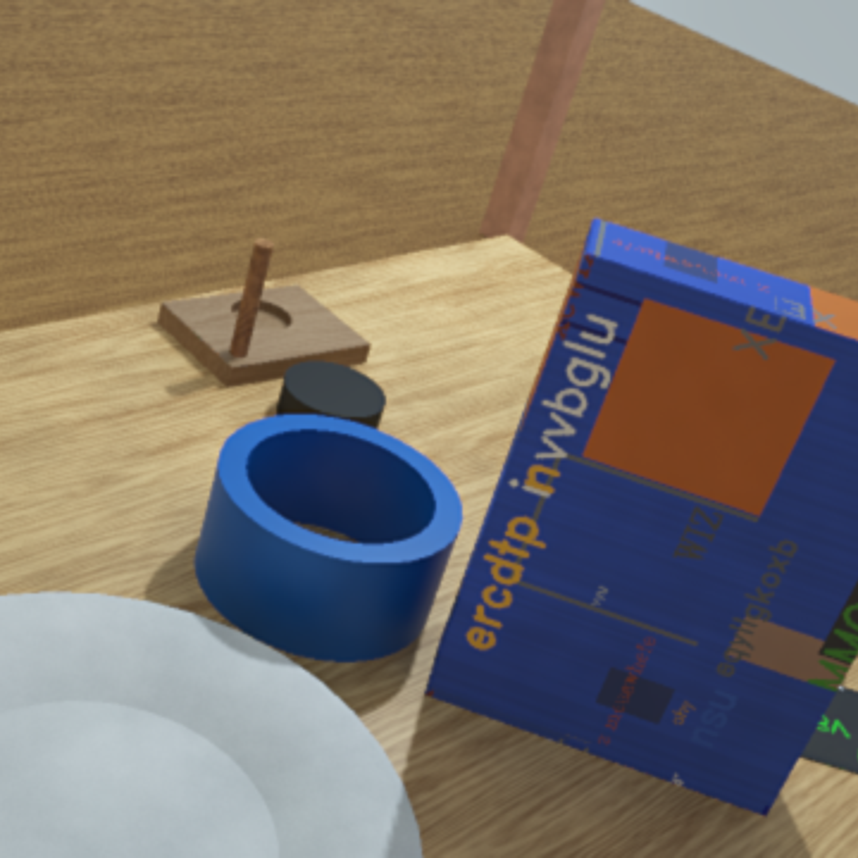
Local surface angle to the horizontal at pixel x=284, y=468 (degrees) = 90
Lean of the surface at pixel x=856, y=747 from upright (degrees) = 90
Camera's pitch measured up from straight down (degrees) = 61
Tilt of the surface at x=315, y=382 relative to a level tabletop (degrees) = 0
